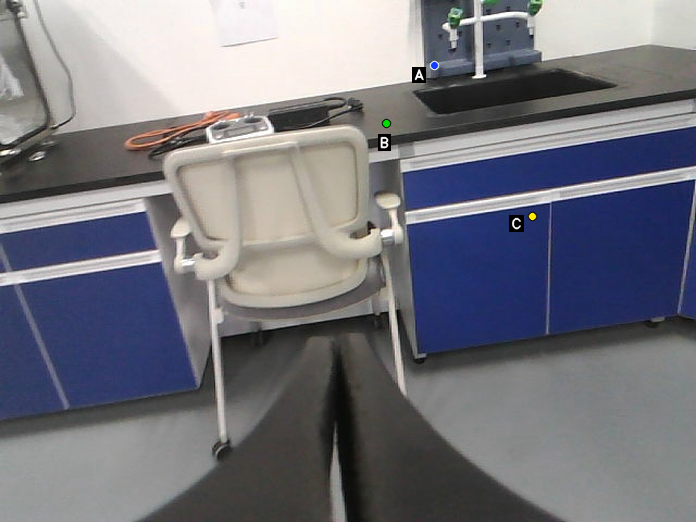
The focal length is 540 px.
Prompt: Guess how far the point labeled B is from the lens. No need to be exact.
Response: Judging by eye, the point labeled B is 5 feet from the camera.

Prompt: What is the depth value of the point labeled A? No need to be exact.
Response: The z-distance from the camera to the point labeled A is 6 feet.

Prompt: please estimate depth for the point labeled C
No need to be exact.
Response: The point labeled C has a depth from the camera of 5 feet.

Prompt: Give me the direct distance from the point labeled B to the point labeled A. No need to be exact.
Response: The distance from the point labeled B to the point labeled A is 2 feet.

